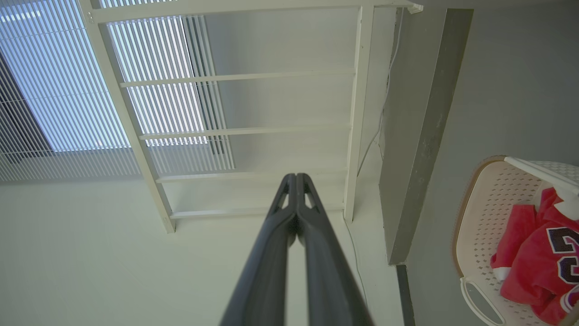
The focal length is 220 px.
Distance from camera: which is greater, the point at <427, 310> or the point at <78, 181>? the point at <78, 181>
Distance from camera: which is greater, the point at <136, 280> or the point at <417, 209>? the point at <136, 280>
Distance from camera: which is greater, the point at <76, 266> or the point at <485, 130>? the point at <76, 266>
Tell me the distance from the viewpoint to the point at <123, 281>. 101.4 cm
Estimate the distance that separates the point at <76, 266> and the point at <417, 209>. 162.1 cm
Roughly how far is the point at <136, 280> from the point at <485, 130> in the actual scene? 146.6 cm
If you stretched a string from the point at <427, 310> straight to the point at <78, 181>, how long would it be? 183.6 cm
